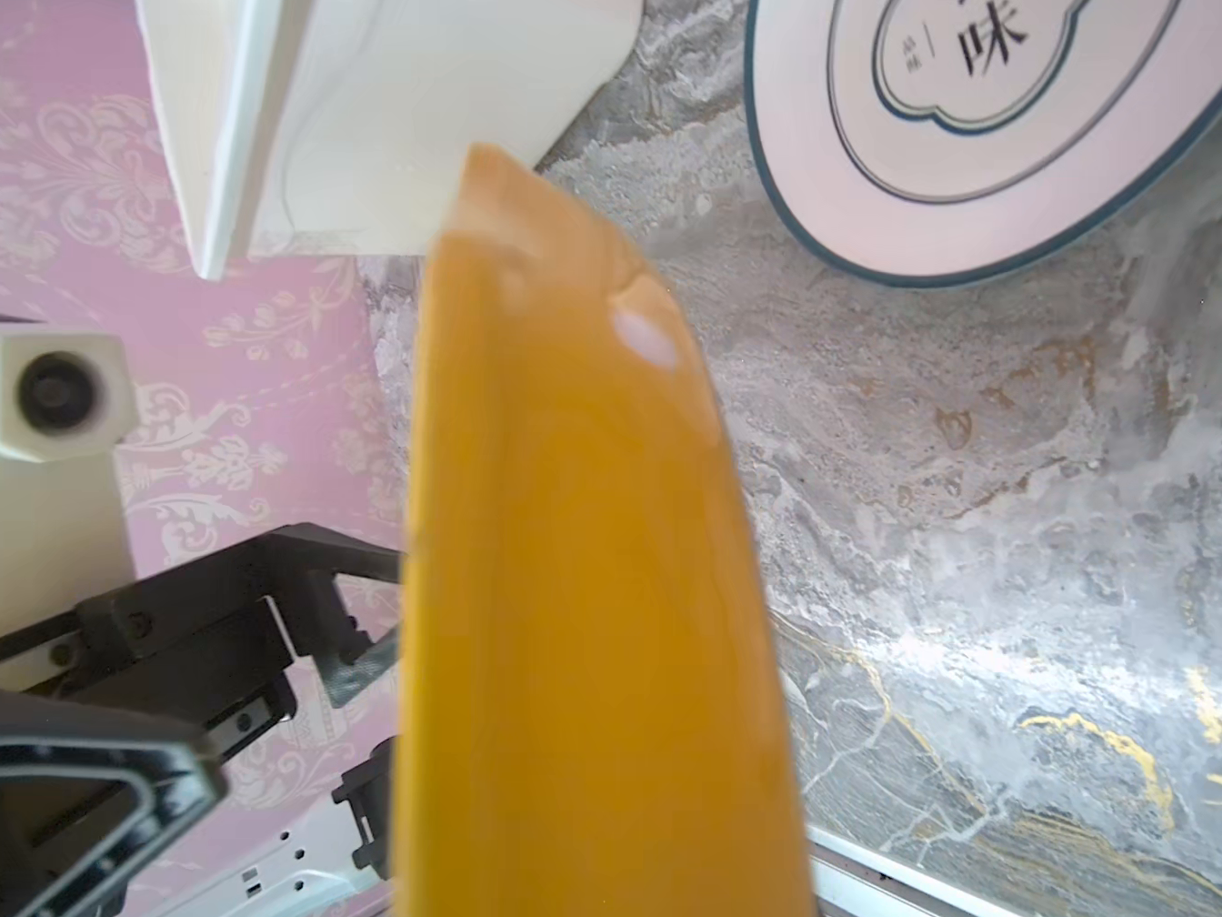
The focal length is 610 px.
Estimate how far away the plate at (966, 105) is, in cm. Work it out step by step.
Physical size ≈ 15.9 cm
Opposite edges: (749, 125), (1207, 125)
Size in pixels = 1207 − 749 = 458 px
Distance = focal length × physical size / size in pixels = 610 × 15.9 / 458 = 21.2 cm
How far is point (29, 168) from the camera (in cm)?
58.1
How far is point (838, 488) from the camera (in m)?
0.28
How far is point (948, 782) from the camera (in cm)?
26.5
